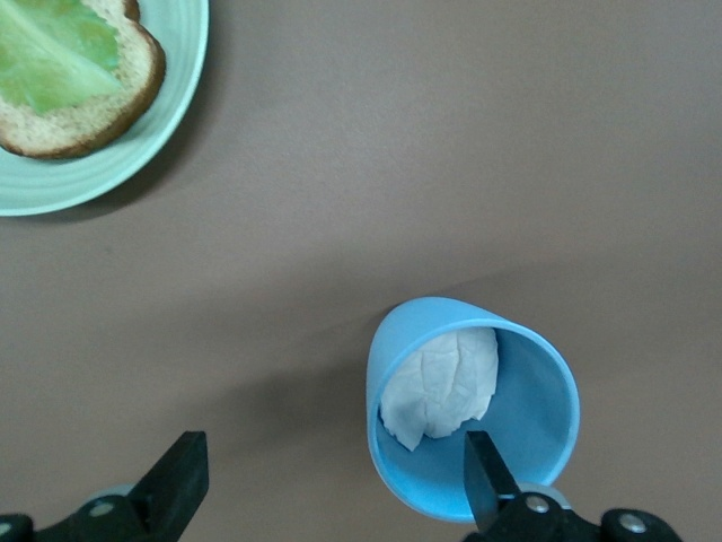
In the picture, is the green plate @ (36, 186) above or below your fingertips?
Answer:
Above.
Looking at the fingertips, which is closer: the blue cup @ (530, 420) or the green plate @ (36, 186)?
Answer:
The blue cup.
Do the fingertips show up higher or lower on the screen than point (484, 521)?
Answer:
Higher.
